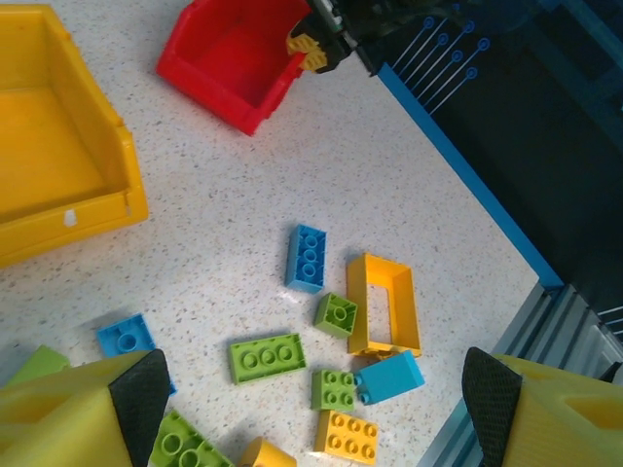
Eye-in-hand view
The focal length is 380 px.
Sweeping the green square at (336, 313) farther from the blue brick at (127, 336): fingers go on which side of the green square, right or left, in the camera view?
A) left
B) right
A
Suppose the blue lego at (392, 377) and the blue brick at (127, 336) swapped positions. From the camera's view, which side of the blue brick at (127, 336) would the blue lego at (392, 377) sit on, left or right?
A) right
B) left
B
Does dragging the yellow-orange bin at (70, 175) rightward take it away from the middle of the image?
A) no
B) yes
A
